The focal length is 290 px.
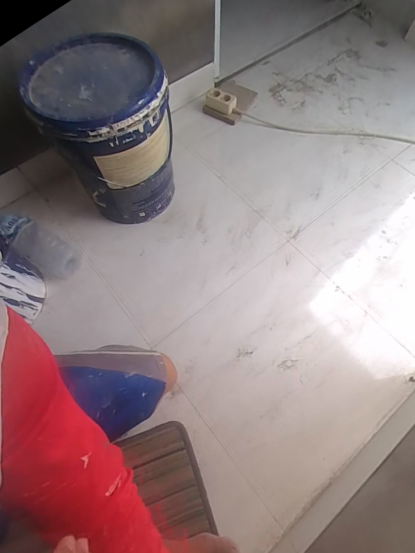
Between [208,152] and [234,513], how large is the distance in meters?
1.03

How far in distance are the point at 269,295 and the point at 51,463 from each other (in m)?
0.64

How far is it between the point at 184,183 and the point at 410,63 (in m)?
1.08

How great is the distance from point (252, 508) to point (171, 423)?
239mm

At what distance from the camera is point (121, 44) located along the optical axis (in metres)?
0.66

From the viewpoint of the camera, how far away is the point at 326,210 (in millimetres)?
913

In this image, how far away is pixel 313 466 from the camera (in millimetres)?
636

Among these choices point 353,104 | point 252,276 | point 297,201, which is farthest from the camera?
point 353,104

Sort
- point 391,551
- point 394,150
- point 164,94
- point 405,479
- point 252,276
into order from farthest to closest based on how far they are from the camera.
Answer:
point 394,150, point 252,276, point 164,94, point 405,479, point 391,551

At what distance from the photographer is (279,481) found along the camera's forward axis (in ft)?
2.06

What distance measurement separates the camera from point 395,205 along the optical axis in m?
0.93

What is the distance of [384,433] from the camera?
661 mm

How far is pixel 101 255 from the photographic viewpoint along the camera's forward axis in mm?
871

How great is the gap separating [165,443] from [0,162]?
0.88 metres

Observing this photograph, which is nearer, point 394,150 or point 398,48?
point 394,150

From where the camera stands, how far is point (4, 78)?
1.953 ft

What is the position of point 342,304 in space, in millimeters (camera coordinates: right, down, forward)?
(371, 75, 795)

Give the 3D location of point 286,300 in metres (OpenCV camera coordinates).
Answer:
(0.213, 0.066, 0.788)

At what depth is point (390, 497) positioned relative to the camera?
462mm

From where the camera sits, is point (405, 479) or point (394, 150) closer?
point (405, 479)

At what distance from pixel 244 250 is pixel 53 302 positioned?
0.57 metres

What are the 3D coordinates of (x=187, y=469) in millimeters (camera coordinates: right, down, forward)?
(-43, 424, 639)

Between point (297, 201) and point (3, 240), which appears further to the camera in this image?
point (297, 201)
